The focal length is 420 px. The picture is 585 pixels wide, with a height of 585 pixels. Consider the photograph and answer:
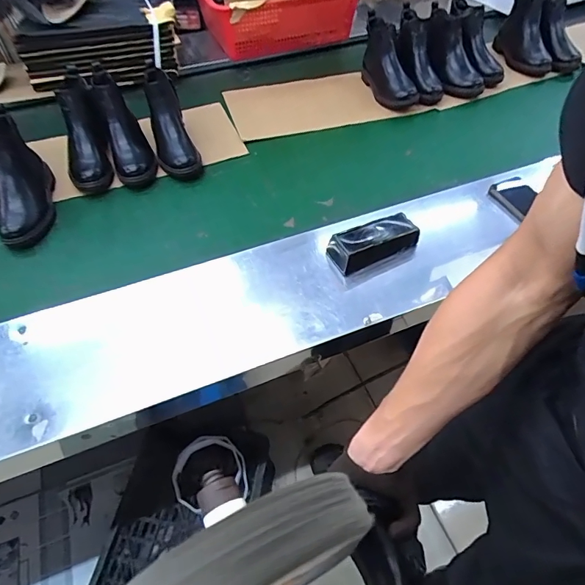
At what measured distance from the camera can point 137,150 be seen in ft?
2.886

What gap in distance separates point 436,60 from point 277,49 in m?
0.441

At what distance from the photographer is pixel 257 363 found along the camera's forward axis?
2.040 ft

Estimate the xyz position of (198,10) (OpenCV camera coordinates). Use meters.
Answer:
(-0.311, -0.928, 1.386)

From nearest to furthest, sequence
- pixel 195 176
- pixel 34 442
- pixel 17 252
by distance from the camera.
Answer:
pixel 34 442 → pixel 17 252 → pixel 195 176

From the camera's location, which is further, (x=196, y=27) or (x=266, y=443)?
(x=196, y=27)

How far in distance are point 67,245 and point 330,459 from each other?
0.872m

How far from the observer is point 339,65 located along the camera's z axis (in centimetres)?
125.0

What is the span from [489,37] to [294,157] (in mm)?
951

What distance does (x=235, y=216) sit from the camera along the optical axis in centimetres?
84.0

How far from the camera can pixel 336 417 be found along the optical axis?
1302mm

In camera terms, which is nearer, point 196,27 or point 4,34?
point 4,34

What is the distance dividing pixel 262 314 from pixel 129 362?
214 millimetres

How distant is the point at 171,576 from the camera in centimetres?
31.4

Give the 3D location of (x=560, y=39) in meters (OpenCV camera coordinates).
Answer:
(0.708, -0.669, 1.113)

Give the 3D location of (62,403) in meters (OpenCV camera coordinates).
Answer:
(-0.317, 0.153, 0.581)

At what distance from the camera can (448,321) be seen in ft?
1.262

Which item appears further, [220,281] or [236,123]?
[236,123]

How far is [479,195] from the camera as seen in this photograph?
2.735ft

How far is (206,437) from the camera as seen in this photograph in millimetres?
1058

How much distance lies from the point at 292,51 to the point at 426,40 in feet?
1.267

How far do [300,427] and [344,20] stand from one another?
119.3 cm

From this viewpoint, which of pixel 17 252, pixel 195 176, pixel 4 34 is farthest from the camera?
pixel 4 34
